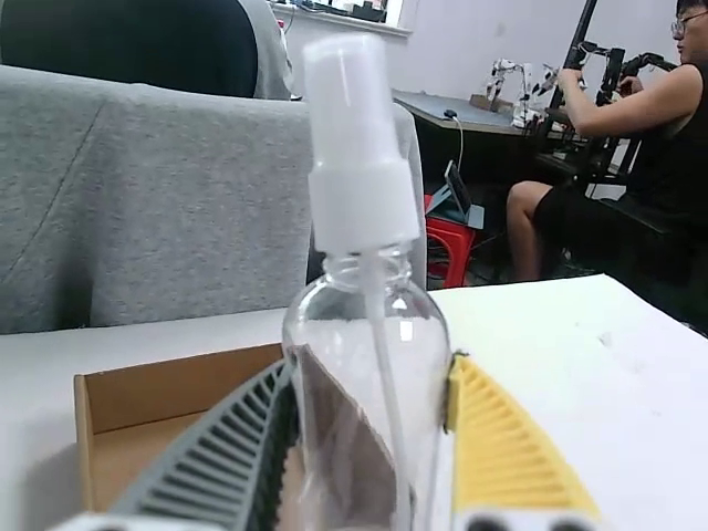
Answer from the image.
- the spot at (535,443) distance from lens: 9.5 centimetres
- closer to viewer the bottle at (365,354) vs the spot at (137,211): the bottle at (365,354)
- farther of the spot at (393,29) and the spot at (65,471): the spot at (393,29)
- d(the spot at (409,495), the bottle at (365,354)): 3.6 centimetres
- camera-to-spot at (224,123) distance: 44.7 centimetres
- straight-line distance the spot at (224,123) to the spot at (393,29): 239.2 centimetres
